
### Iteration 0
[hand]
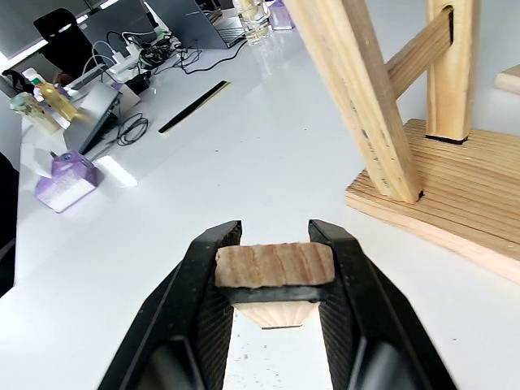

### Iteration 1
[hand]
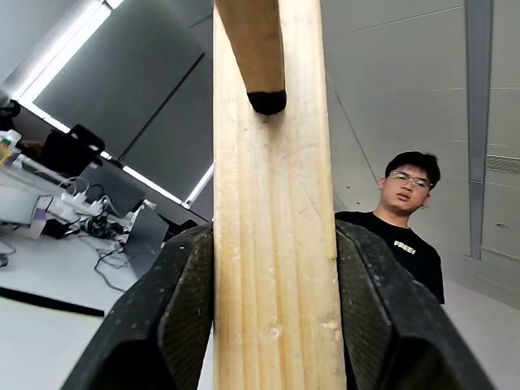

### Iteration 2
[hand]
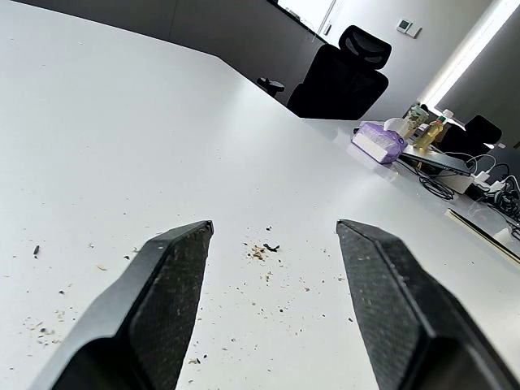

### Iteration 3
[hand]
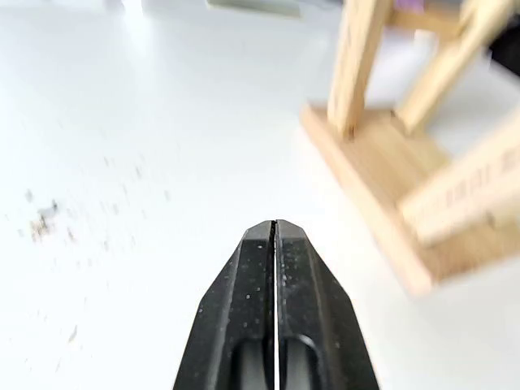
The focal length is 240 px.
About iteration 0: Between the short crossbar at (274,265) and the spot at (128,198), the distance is 475mm.
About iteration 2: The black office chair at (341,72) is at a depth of 1560mm.
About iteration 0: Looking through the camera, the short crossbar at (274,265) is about 68mm away.
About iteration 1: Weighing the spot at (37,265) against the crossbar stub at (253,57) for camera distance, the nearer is the crossbar stub at (253,57).
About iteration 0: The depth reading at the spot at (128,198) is 461mm.
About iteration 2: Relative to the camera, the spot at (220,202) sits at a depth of 210mm.
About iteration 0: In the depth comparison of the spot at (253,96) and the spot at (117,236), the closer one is the spot at (117,236).
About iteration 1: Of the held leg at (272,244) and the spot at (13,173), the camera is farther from the spot at (13,173).
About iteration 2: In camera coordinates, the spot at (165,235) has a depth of 77mm.
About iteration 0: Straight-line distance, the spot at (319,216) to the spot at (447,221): 120mm.
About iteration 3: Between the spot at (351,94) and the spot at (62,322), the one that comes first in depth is the spot at (62,322).
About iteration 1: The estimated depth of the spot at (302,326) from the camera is 79mm.
